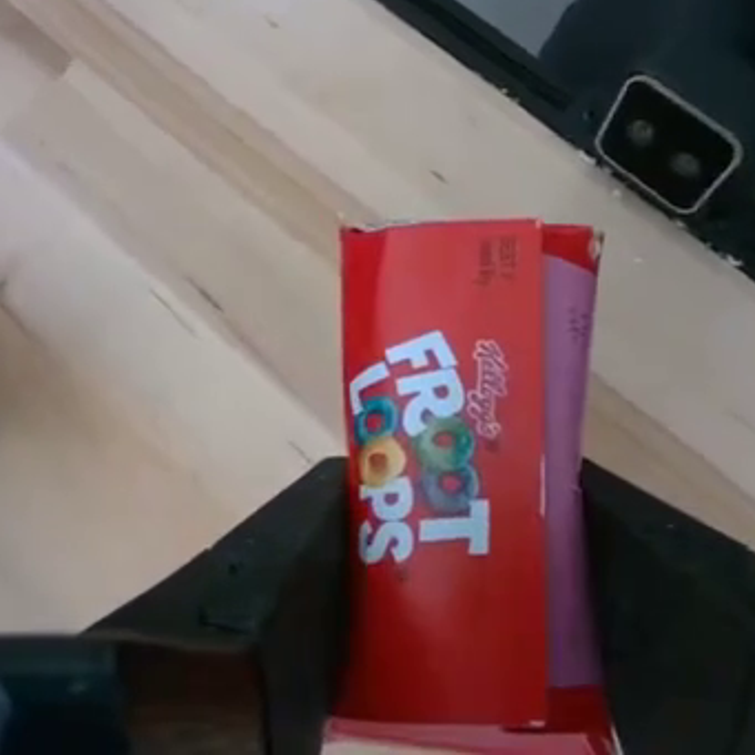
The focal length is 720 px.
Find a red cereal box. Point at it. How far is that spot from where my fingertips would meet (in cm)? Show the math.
Where the fingertips would meet: at (457, 489), depth: about 11.0 cm
Red cereal box: at (466, 291), depth: about 8.8 cm
Forward = object depth - fingertip depth = 8.8 - 11.0 = -2.2 cm
Right of the fingertips: about -0.1 cm
Down from the fingertips: about -2.8 cm
Total distance = sqrt(forward^2 + right^2 + down^2) = sqrt((-2.2)^2 + (-0.1)^2 + (-2.8)^2) = 3.6 cm
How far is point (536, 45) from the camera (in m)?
0.281
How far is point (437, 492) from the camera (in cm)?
8.4
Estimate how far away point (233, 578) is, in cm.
6.8
